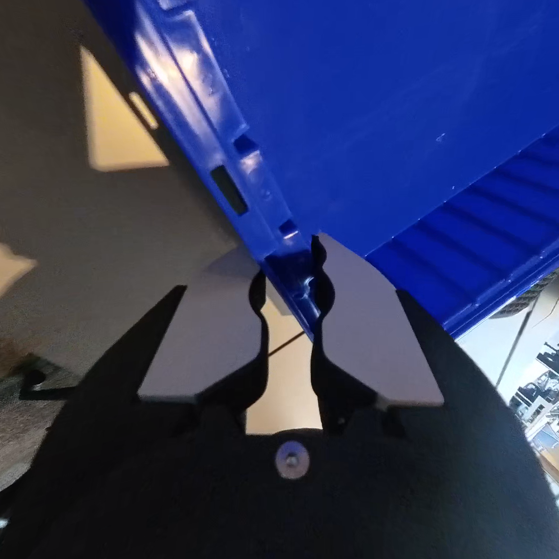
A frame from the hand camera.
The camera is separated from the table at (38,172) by 136 mm.
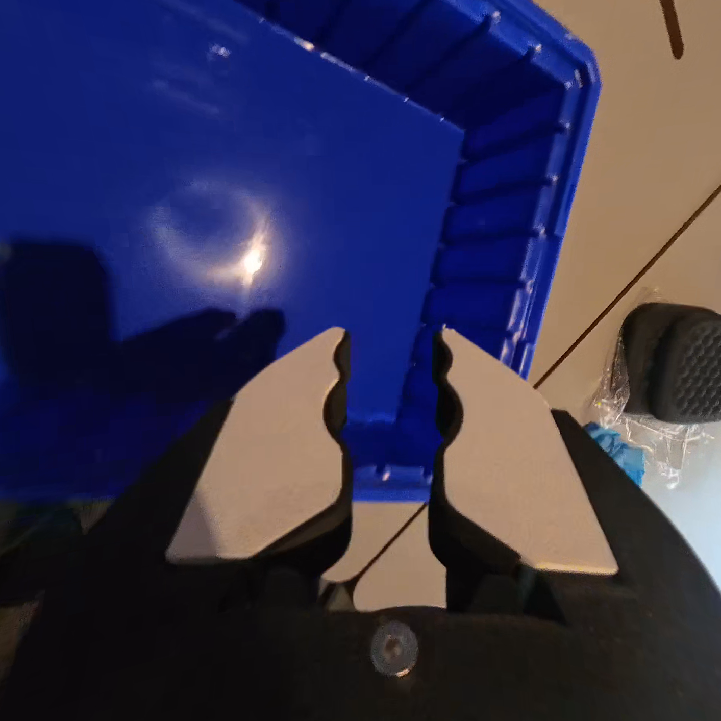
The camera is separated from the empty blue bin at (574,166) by 235 mm.
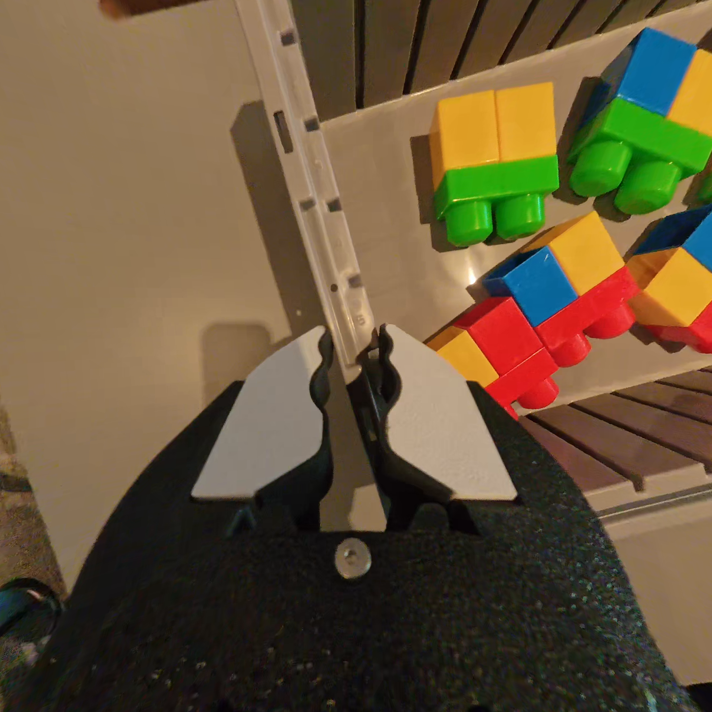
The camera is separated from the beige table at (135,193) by 209 mm.
